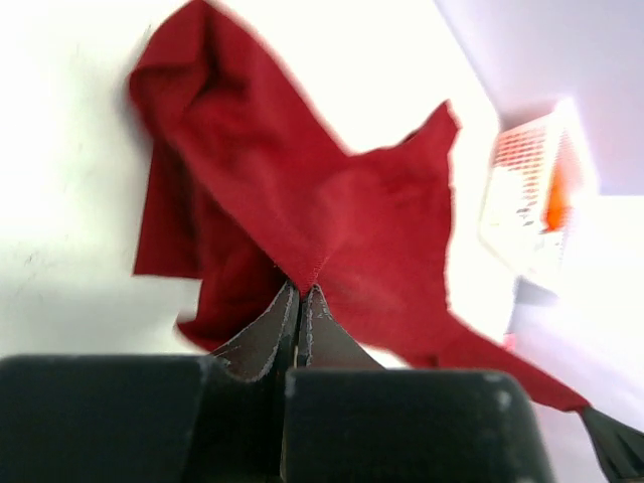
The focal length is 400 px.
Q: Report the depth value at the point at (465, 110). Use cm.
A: 58.1cm.
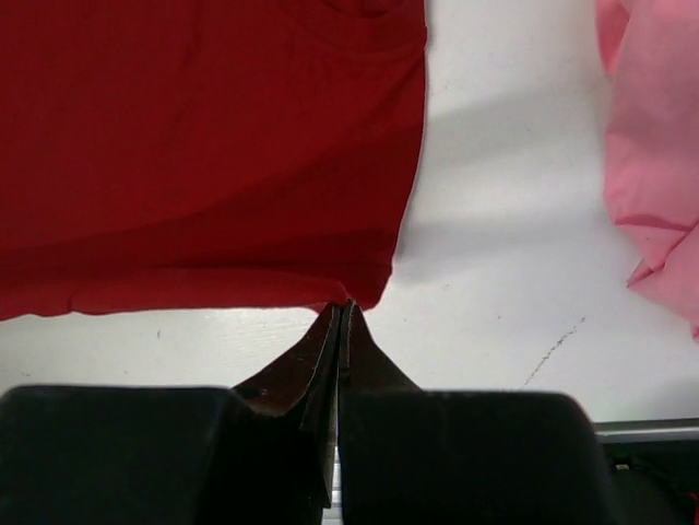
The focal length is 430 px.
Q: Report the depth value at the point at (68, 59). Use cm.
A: 29.5cm.
